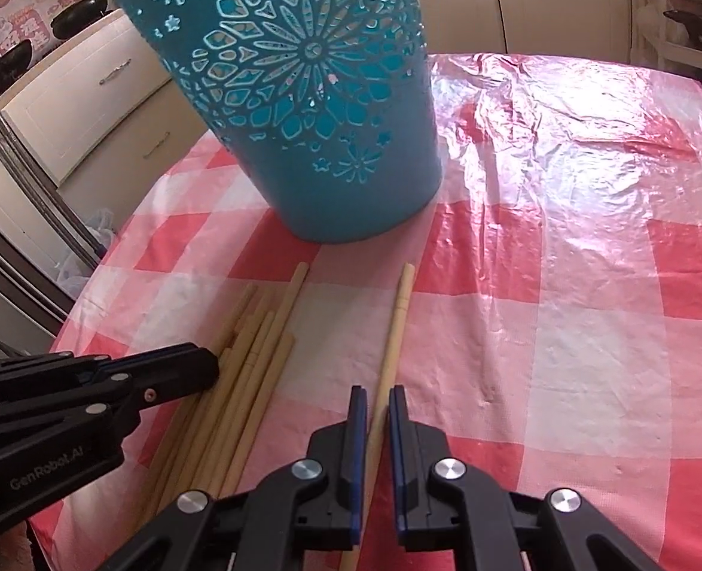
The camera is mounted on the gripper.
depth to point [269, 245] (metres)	0.207
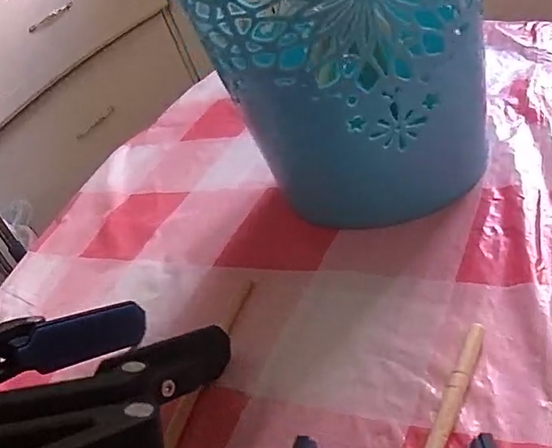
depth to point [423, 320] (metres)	0.155
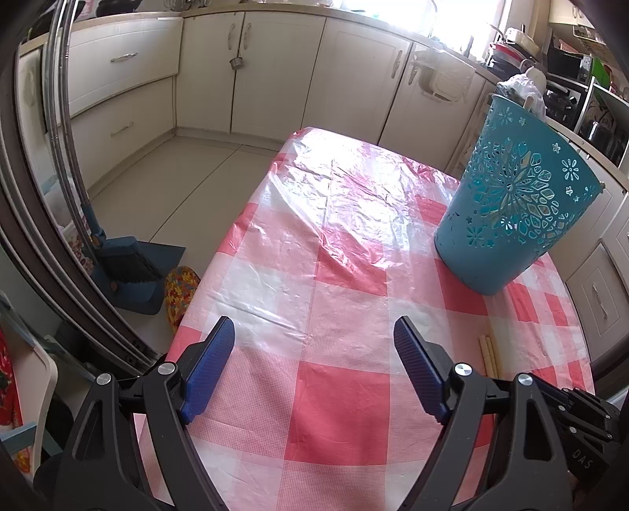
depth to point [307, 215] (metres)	0.203
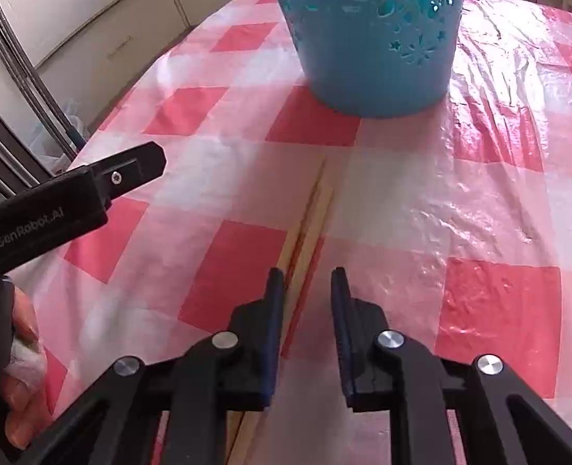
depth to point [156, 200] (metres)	0.184
